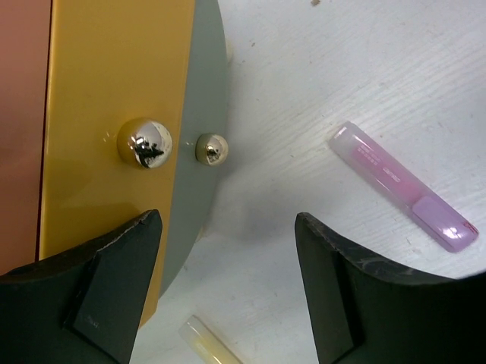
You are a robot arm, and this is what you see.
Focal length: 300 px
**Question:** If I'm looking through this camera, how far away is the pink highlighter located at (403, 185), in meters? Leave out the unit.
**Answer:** 0.207

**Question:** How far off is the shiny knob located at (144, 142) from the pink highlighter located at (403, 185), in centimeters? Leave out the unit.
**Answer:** 17.6

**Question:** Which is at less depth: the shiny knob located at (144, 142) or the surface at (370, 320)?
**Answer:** surface at (370, 320)

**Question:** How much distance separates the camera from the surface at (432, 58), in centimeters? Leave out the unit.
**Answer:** 20.4

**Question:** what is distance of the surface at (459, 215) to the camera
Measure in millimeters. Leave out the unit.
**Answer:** 201

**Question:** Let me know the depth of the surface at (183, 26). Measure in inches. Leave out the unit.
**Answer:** 5.9

